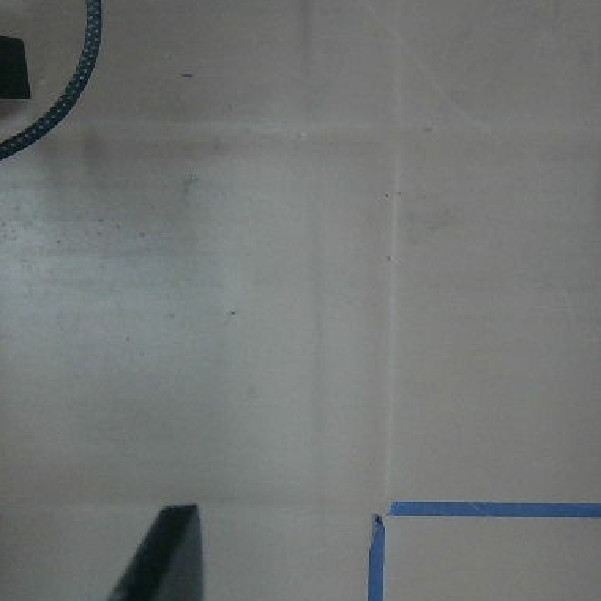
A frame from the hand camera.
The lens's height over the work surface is 0.425 metres.
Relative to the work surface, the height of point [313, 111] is 0.000 metres.
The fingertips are 0.281 metres off the work surface.
